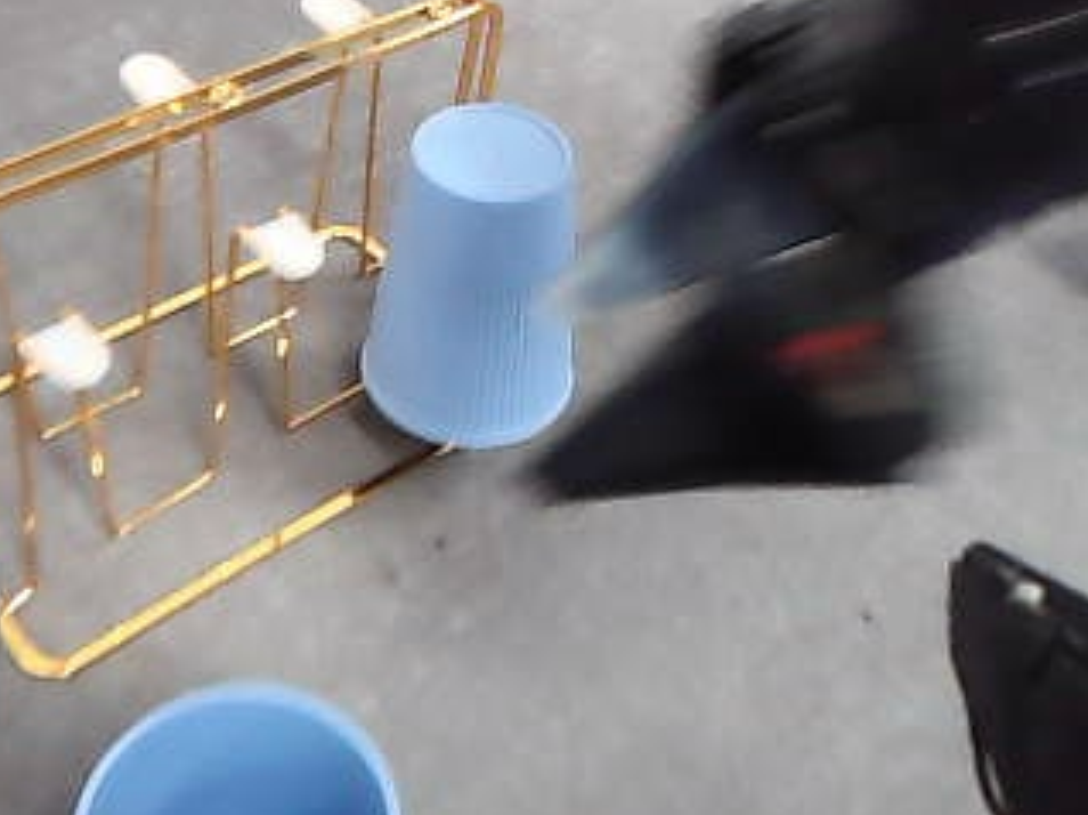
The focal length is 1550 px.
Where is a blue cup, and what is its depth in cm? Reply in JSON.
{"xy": [467, 347], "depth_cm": 55.0}
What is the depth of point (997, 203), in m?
0.315
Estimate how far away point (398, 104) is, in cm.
78.3
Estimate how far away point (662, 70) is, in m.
0.828
